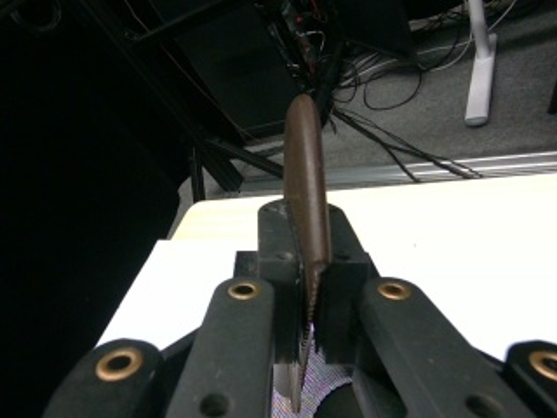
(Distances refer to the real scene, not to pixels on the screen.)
Input: Now find how far the spot at [275, 183] is from the spot at [25, 319].
Output: roughly 1.07m
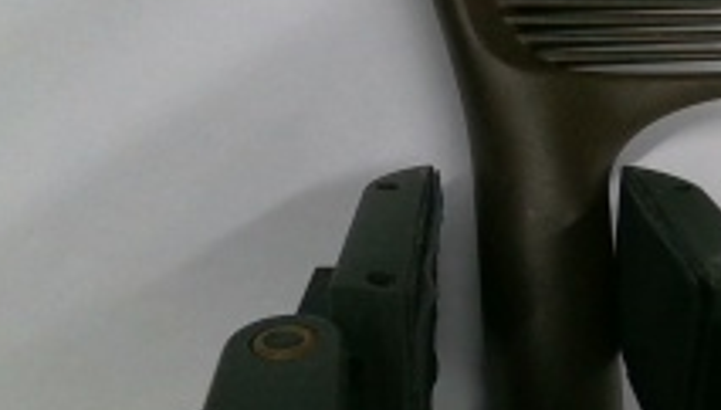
Input: Now find how far the spot at [22, 160] is from the spot at [428, 45].
Output: roughly 0.06m
